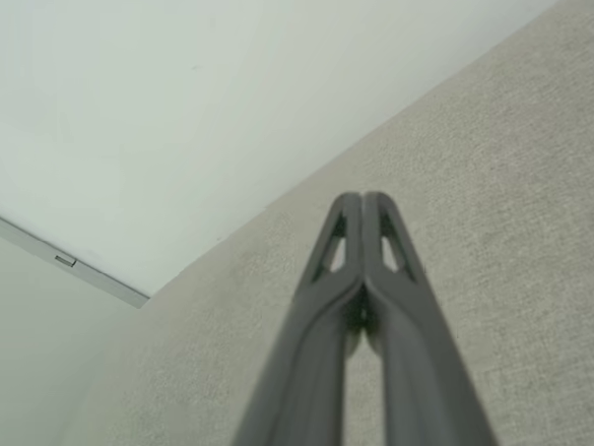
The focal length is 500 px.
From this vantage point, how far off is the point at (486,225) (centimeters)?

Roughly 28.0 cm from the viewpoint.

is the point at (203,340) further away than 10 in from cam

yes

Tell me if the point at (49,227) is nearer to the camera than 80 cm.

no

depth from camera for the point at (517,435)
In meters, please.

The camera is 0.205 m from the point at (517,435).

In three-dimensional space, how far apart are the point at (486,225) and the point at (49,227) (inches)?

It's about 36.7 in.

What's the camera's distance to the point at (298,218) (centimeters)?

The point at (298,218) sits about 50.5 cm away.

